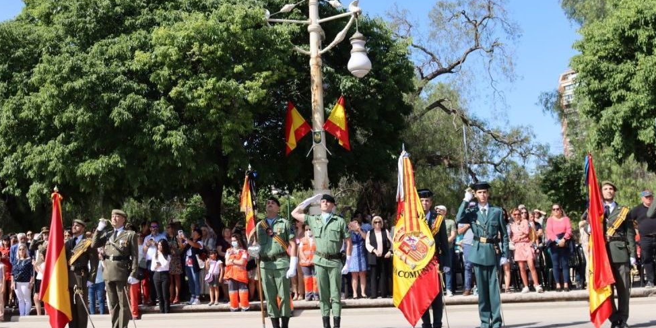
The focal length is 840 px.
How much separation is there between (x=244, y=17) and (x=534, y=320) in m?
12.9

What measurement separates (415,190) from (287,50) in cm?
1301

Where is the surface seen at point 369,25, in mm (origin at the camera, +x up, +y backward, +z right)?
(4535, -27484, 1352)

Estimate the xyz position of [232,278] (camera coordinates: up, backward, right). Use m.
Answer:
(-2.26, -16.61, -1.88)

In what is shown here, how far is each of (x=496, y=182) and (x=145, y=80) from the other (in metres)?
15.3

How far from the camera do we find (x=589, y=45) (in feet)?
84.3

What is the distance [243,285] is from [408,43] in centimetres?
1360

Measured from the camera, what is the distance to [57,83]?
2276cm

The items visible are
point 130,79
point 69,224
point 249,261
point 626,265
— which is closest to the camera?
point 626,265

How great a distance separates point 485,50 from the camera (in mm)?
32713

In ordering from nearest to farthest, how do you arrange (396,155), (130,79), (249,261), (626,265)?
(626,265)
(249,261)
(130,79)
(396,155)

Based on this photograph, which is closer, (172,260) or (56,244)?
(56,244)

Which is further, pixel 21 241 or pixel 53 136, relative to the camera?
pixel 53 136

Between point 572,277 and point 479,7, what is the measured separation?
15271 mm

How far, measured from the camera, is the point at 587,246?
40.3 feet

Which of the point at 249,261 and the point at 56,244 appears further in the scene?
the point at 249,261

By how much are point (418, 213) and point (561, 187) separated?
2643 centimetres

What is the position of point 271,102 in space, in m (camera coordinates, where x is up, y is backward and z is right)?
(1.86, -25.47, -1.73)

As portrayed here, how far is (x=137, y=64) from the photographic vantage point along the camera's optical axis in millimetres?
22885

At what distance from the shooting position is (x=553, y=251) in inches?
670

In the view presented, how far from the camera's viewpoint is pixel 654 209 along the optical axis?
36.9 feet

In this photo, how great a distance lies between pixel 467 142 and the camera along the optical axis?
32.2 m

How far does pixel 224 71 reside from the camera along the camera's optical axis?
894 inches
